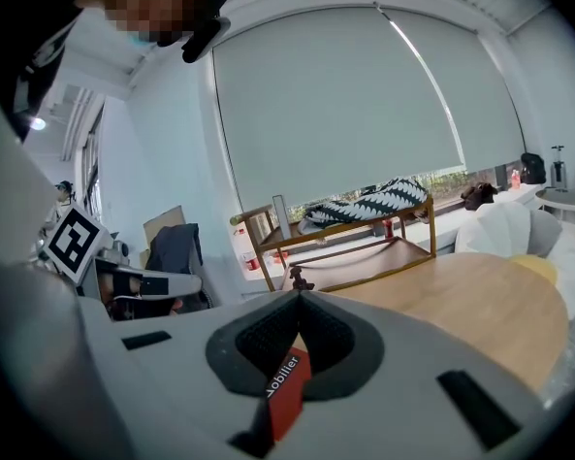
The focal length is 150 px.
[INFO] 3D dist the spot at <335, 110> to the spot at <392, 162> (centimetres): 50.7
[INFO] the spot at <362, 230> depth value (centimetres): 100.7
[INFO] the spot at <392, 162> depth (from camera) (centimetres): 74.9
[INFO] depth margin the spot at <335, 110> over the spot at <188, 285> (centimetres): 60.1
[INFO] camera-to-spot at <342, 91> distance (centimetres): 69.3
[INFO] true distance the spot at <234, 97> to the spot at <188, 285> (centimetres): 132.7
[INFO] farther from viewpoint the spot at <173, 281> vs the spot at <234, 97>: spot at <234, 97>
